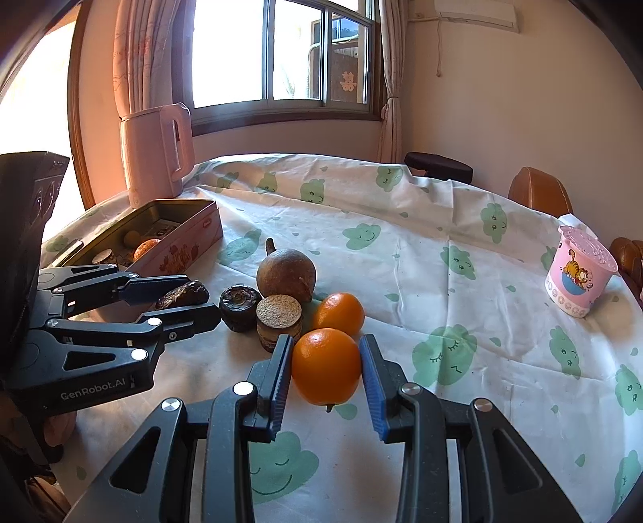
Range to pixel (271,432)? It's roughly 63 mm from the lens.
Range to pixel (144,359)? It's roughly 78 mm from the lens.
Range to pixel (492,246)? It's roughly 283 mm from the lens.
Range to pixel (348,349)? It's roughly 108 mm from the lens.
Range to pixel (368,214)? It's roughly 347 mm from the lens.
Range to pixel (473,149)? It's roughly 1747 mm from the lens.
